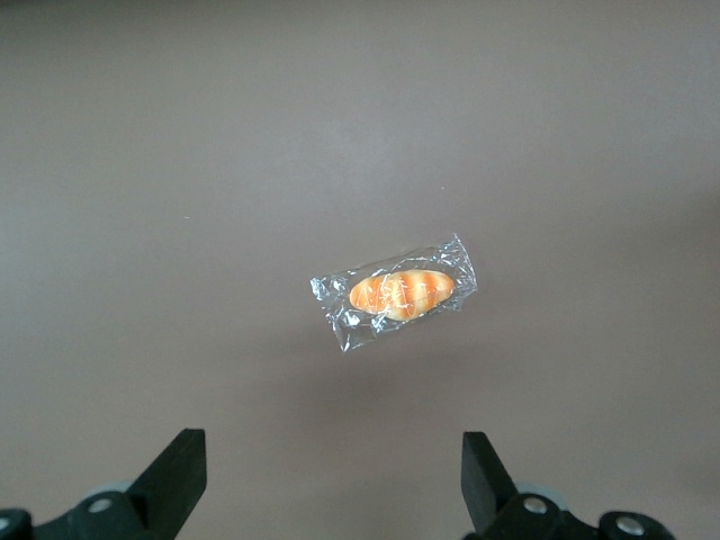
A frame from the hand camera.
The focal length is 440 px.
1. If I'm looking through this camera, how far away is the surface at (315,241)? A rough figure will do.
Maybe 57 cm.
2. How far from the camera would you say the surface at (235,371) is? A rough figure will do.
Estimated at 59 cm.
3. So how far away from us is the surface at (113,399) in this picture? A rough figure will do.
60 cm from the camera.
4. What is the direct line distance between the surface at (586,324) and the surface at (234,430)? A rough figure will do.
Just about 50 cm.
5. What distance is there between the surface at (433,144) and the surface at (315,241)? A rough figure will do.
About 20 cm apart.
